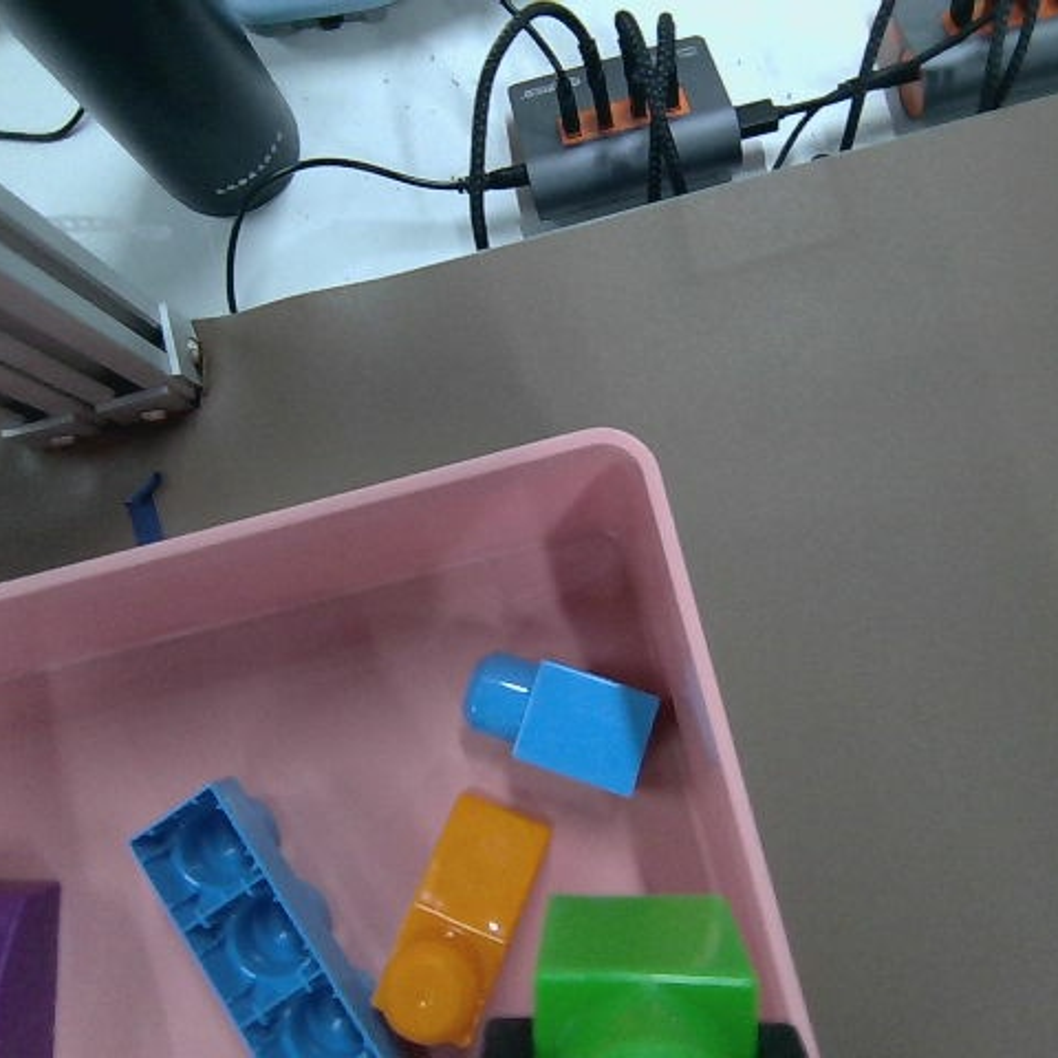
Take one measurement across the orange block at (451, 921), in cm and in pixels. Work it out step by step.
True size ≈ 3.0 cm
Opposite edges: (413, 906), (508, 943)
Size in the image = √((508 - 413)² + (943 - 906)²) = 102 px
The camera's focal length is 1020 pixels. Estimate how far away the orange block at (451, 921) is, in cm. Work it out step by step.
Distance = focal length × true size / size in the image = 1020 × 3.0 / 102 = 30.0 cm
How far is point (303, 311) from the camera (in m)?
0.368
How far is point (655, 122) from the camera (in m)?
0.383
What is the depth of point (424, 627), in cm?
34.8
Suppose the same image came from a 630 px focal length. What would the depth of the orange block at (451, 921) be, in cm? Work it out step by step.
Distance = focal length × true size / size in the image = 630 × 3.0 / 102 = 18.5 cm
